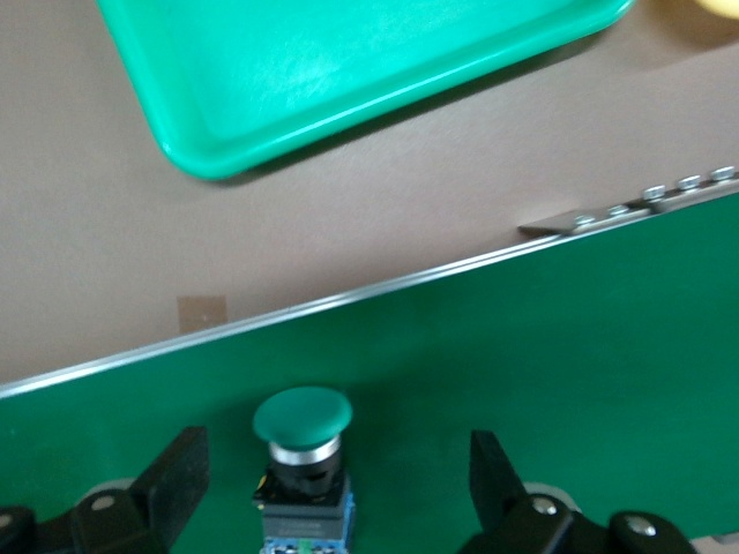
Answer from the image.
How long is the green-capped button in actual size?
=> 40 mm
Please give distance of the green tray located at x=243, y=81 from the green-capped button located at x=301, y=418.
=> 181 mm
